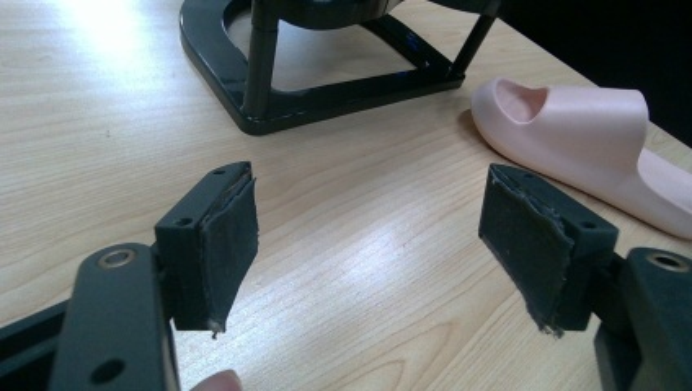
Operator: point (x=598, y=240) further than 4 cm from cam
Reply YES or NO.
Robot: YES
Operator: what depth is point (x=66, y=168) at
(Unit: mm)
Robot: Close to 200 mm.
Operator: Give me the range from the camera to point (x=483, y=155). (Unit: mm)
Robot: 325 mm from the camera.
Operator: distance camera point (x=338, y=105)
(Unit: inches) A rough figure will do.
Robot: 12 in from the camera.
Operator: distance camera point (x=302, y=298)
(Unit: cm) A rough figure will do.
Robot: Close to 19 cm.
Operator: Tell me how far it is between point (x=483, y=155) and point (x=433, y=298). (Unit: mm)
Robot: Approximately 169 mm.
